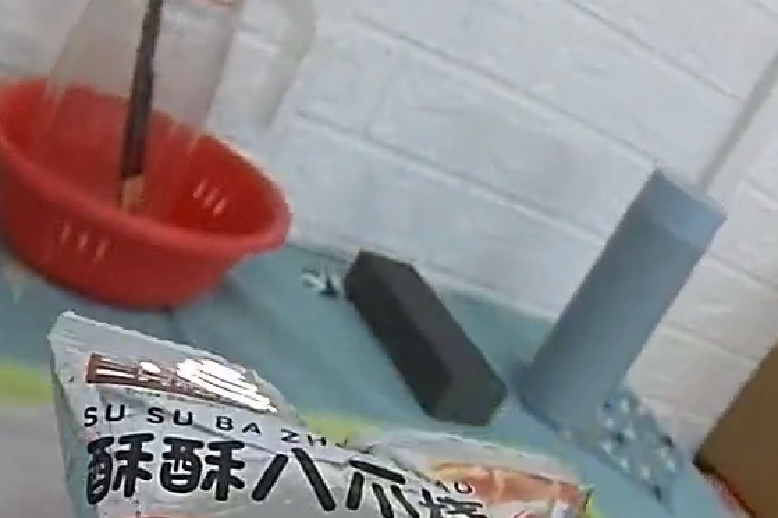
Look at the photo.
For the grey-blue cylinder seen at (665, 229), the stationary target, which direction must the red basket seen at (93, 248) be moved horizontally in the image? right
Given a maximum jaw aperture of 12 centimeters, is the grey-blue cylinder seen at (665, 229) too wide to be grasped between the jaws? no
